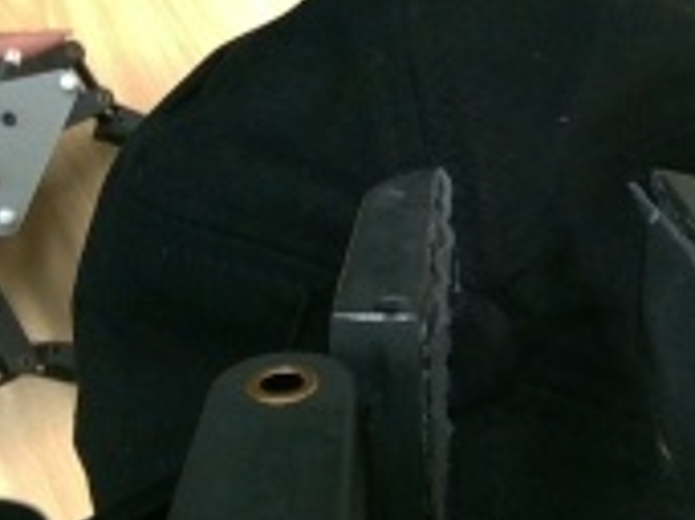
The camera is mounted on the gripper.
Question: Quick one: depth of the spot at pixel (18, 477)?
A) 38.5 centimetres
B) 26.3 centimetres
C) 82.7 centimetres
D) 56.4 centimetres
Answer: A)

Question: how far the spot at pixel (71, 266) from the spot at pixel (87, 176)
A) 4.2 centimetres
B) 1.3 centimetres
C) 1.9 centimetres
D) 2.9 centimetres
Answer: A)

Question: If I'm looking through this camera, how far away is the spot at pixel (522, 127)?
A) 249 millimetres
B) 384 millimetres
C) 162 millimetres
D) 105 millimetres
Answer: C)

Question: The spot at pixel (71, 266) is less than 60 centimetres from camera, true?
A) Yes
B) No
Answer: A)

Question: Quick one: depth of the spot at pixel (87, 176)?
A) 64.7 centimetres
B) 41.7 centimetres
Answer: B)

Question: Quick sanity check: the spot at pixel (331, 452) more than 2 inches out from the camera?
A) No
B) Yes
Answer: B)

